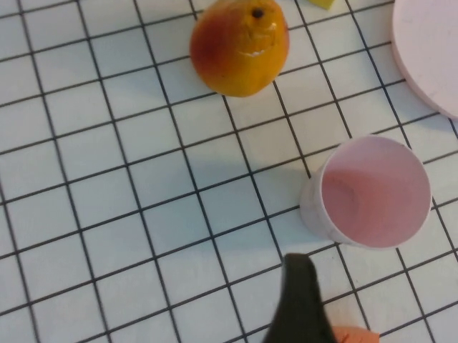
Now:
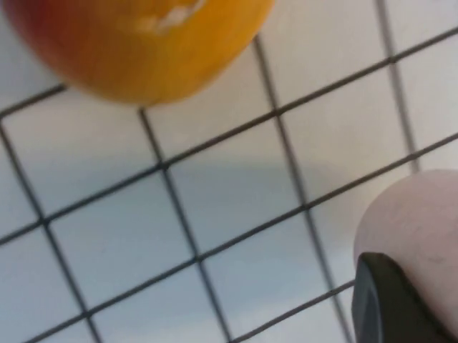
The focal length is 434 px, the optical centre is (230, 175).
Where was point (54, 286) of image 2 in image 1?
[174, 195]
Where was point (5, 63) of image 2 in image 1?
[169, 87]
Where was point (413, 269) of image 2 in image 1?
on the gripper
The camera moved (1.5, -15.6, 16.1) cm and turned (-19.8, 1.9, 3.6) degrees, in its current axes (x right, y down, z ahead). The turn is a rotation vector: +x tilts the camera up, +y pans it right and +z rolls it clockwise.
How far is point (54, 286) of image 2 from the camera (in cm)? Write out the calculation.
In image 1: (174, 195)
Lens distortion: small
Corrected for the turn = (174, 195) rotated by (19.8, -1.9, -3.6) degrees = (153, 45)
Shift in y = 45 - 286 = -241 px
Pixels from centre = 45 - 175 = -130 px
Depth = (focal length * move down - pixels from centre * move ahead) / shift = (434 * (-15.6) - (-130) * 16.1) / (-241) = (-6770.4 - (-2093)) / (-241) = -4677.4 / (-241) = 19.4 cm
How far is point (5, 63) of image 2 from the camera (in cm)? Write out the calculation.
In image 1: (169, 87)
Lens distortion: small
Corrected for the turn = (169, 87) rotated by (19.8, -1.9, -3.6) degrees = (133, -84)
Shift in y = -84 - 63 = -147 px
Pixels from centre = -84 - 175 = -259 px
Depth = (focal length * move down - pixels from centre * move ahead) / shift = (434 * (-15.6) - (-259) * 16.1) / (-147) = (-6770.4 - (-4169.9)) / (-147) = -2600.5 / (-147) = 17.7 cm
